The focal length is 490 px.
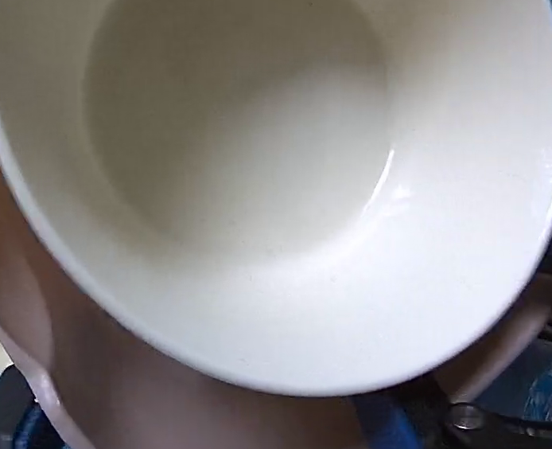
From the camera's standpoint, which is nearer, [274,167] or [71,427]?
[71,427]

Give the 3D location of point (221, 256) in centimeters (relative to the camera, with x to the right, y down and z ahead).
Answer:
(-1.3, 0.8, 12.0)

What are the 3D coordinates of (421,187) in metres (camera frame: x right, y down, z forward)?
(0.039, -0.010, 0.125)

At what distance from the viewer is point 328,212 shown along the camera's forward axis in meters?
0.130

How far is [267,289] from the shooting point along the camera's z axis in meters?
0.116

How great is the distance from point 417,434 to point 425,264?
0.140 feet

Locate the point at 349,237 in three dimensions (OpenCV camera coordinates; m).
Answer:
(0.020, 0.003, 0.128)

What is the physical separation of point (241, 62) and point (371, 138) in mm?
42

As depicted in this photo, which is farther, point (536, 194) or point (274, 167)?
point (274, 167)

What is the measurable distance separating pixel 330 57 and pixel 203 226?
2.34 inches

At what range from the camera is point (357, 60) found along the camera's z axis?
0.133 m

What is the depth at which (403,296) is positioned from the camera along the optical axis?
108mm

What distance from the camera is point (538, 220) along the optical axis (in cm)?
9.4

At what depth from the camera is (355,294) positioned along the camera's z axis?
113mm

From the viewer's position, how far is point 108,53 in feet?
0.369

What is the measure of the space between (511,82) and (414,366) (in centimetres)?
7.0

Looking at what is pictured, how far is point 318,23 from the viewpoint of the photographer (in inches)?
5.12

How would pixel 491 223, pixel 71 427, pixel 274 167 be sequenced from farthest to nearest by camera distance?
1. pixel 274 167
2. pixel 491 223
3. pixel 71 427

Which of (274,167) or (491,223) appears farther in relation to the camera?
(274,167)

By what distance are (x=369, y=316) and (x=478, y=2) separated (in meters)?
0.082

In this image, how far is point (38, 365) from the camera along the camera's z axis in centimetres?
8.1

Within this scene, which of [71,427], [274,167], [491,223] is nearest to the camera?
[71,427]

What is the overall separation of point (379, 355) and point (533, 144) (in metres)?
0.058
